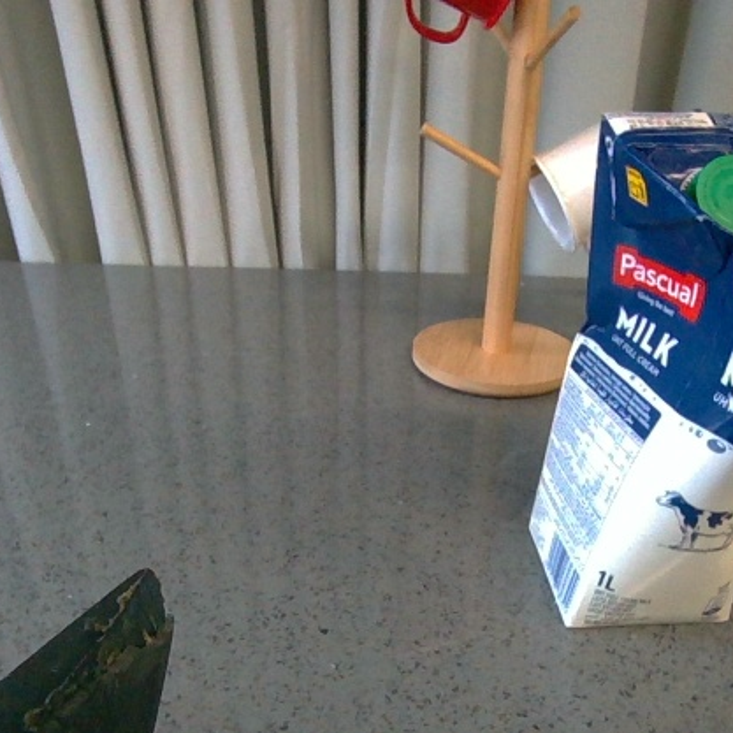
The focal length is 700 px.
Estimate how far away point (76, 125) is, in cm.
67.7
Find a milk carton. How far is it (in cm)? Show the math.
Position in the image: (677, 373)
Opposite edges: (632, 622), (722, 117)
Size in the image = √((722 − 632)² + (622 − 117)²) = 513 px
Actual size ≈ 19.9 cm
Distance from the camera = focal length × actual size ÷ size in the image = 700 × 19.9 ÷ 513 = 27.2 cm
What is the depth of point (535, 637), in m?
0.30
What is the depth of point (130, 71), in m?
0.64
